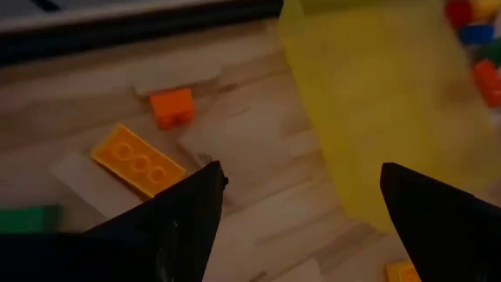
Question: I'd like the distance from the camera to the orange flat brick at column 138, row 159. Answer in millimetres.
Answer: 223 mm

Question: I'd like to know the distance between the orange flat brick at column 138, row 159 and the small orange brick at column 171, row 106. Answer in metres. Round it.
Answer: 0.05 m

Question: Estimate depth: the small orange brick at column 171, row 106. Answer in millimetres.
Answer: 230 mm

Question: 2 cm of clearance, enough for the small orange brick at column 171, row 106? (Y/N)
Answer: N

